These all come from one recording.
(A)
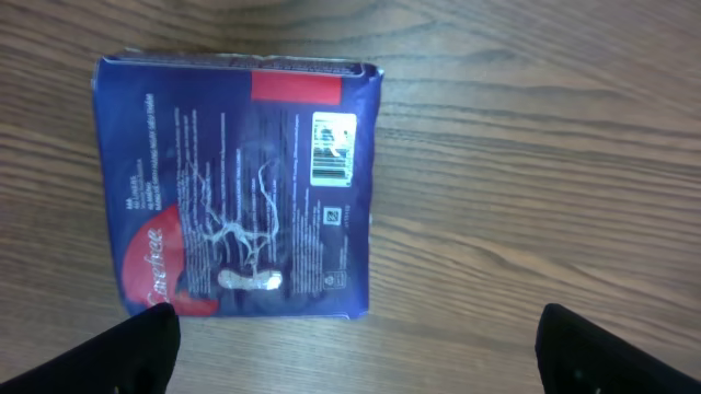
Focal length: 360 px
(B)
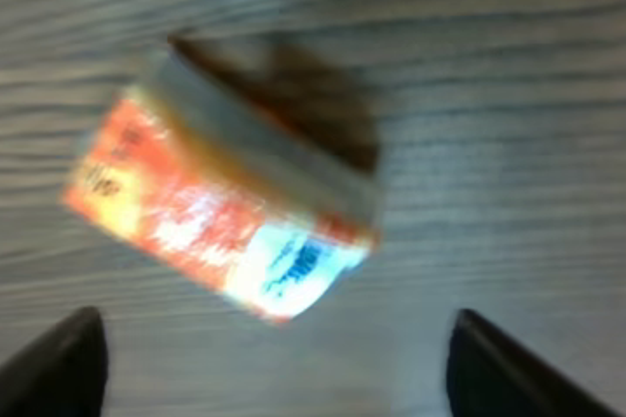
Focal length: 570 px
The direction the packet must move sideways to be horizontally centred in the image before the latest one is right.
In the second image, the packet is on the left.
